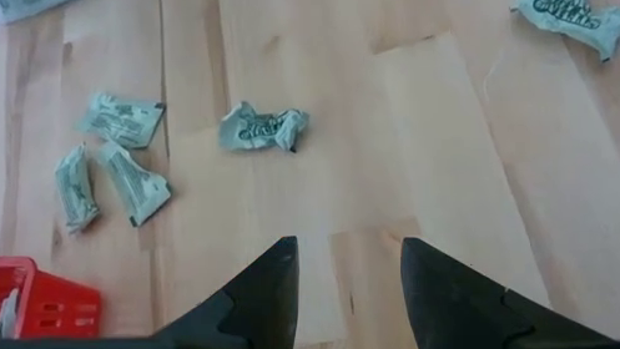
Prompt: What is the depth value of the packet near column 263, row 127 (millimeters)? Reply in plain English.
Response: The range from the camera to the packet near column 263, row 127 is 221 millimeters.

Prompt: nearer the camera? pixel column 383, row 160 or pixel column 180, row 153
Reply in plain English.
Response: Comparing pixel column 383, row 160 and pixel column 180, row 153, the smaller distance from the camera belongs to pixel column 383, row 160.

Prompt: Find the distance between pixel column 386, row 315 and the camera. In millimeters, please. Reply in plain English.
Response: The distance from the camera to pixel column 386, row 315 is 179 millimeters.

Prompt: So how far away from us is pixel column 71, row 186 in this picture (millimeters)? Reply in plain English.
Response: Measured from the camera, pixel column 71, row 186 is 246 millimeters away.

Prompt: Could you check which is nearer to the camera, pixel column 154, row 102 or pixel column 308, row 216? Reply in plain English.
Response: Depth-wise, of pixel column 154, row 102 and pixel column 308, row 216, the nearer is pixel column 308, row 216.

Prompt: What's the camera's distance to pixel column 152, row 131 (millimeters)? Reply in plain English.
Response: In camera coordinates, pixel column 152, row 131 has a depth of 252 millimeters.

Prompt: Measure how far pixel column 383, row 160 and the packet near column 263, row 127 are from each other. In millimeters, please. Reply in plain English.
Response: In the real scene, pixel column 383, row 160 and the packet near column 263, row 127 are separated by 67 millimeters, point to point.

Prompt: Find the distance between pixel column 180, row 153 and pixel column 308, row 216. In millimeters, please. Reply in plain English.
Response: The direct distance between pixel column 180, row 153 and pixel column 308, row 216 works out to 91 millimeters.

